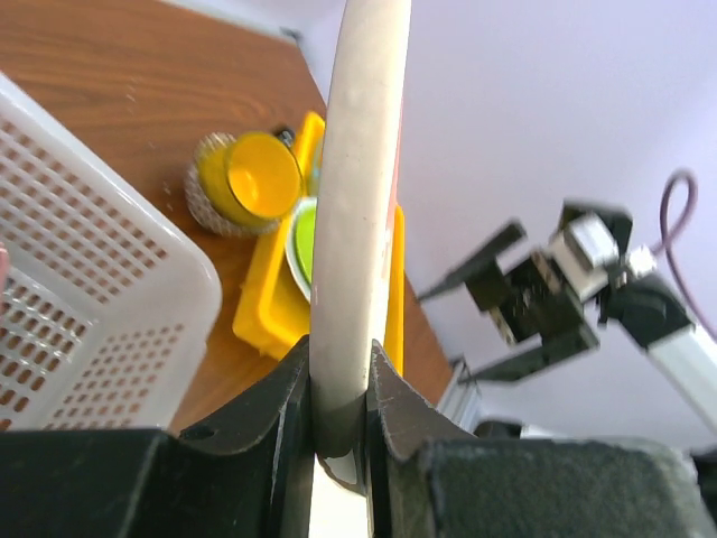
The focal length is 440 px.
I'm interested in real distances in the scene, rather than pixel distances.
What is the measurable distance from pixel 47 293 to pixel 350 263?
1.082 ft

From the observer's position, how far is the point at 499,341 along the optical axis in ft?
2.863

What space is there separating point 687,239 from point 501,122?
1.165 feet

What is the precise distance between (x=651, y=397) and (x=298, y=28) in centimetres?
95.6

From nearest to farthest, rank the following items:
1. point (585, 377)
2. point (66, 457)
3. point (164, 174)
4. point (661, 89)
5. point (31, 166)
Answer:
point (66, 457), point (31, 166), point (164, 174), point (661, 89), point (585, 377)

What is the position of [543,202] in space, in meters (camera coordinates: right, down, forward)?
(0.316, -0.125, 0.771)

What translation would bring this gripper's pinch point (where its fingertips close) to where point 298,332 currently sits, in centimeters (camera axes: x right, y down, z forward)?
(-7.4, 4.9, 38.8)

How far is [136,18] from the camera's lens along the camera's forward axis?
19.89 inches

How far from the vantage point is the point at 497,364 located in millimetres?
413

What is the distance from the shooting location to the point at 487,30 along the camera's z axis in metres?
0.735

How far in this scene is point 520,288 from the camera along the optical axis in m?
0.443

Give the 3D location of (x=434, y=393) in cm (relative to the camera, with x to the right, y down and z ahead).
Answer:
(12.1, 21.5, 77.4)

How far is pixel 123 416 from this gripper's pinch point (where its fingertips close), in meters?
0.186

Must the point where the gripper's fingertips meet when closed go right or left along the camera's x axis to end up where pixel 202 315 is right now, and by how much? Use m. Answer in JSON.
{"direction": "left", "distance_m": 0.108}

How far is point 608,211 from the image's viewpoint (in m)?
0.444

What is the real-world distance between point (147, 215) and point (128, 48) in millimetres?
297

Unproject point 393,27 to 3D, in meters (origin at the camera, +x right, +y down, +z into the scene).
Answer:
(0.006, -0.051, 0.091)

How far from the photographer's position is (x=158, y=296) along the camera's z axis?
32.8 cm

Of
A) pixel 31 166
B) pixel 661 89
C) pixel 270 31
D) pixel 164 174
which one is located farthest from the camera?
pixel 270 31

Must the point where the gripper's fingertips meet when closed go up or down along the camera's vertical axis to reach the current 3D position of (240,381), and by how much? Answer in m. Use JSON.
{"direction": "down", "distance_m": 0.086}

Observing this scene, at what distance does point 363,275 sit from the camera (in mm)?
93

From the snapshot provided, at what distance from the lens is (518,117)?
751 mm

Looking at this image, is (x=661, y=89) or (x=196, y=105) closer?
(x=196, y=105)

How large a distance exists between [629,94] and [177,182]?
67.2cm

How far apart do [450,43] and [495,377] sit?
61.1 cm

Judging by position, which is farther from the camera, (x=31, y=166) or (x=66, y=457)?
(x=31, y=166)

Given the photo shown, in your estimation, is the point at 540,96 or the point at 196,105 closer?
the point at 196,105
